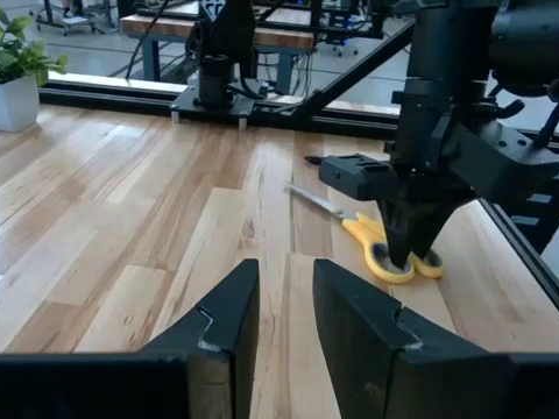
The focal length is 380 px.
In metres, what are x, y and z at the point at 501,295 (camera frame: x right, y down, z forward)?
(0.191, 0.074, 0.334)

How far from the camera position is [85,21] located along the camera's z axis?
4633 mm

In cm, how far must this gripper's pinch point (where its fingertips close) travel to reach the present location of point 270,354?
16.9

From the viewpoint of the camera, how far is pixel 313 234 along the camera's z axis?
38.2 centimetres

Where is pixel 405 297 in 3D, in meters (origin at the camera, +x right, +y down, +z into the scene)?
(0.105, 0.073, 0.320)

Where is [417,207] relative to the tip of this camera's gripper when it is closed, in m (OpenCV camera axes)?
(0.105, -0.021, 0.195)

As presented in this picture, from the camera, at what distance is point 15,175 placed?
419 mm

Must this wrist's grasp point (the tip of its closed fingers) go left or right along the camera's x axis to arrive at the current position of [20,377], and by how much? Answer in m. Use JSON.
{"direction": "left", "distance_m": 0.028}

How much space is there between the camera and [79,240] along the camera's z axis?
335 millimetres

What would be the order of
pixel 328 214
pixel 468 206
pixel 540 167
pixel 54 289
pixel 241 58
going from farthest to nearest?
pixel 241 58, pixel 468 206, pixel 328 214, pixel 54 289, pixel 540 167

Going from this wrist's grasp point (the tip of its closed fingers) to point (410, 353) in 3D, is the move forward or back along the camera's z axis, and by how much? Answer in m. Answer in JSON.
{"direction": "back", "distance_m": 0.050}

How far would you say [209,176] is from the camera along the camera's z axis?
46.0 centimetres

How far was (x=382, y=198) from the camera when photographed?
11.66 inches

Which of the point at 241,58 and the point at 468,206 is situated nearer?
the point at 468,206

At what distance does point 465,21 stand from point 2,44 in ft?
1.685

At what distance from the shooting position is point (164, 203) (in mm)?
402

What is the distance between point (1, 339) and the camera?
24.1 cm

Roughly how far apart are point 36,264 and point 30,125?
0.334 m

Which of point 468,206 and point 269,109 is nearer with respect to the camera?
point 468,206

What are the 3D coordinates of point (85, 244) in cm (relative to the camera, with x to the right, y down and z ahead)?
(-17.6, 3.2, 33.1)

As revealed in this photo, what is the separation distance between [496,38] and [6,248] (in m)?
0.411

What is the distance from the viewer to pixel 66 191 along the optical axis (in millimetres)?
400

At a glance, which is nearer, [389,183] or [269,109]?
[389,183]

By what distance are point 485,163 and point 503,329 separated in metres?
0.137

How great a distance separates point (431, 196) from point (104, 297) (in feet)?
0.871

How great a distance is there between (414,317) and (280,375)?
0.195 meters

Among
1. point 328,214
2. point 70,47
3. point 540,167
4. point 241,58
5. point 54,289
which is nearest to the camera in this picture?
point 540,167
